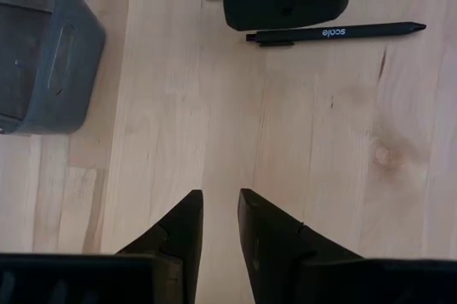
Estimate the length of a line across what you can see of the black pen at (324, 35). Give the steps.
Actual span ≈ 14.3 cm
Opposite edges: (247, 40), (423, 29)
Span in the image = sqrt((423 - 247)^2 + (40 - 29)^2) = 176 px
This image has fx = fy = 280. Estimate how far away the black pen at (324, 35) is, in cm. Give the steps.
Distance from the camera = focal length * actual span / span in the image = 280 * 14.3 / 176 = 22.8 cm
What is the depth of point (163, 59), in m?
0.266
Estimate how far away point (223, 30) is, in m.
0.256
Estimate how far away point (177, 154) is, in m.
0.261
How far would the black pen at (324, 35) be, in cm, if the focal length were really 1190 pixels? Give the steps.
Distance from the camera = focal length * actual span / span in the image = 1190 * 14.3 / 176 = 96.7 cm
